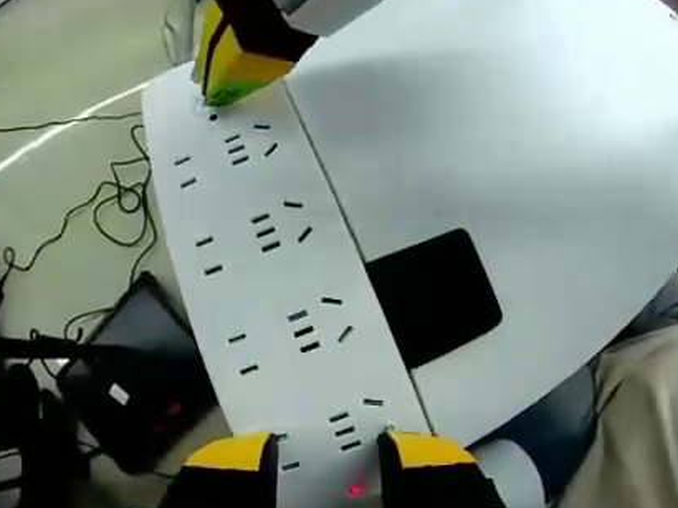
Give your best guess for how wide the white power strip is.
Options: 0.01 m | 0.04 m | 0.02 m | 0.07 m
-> 0.07 m
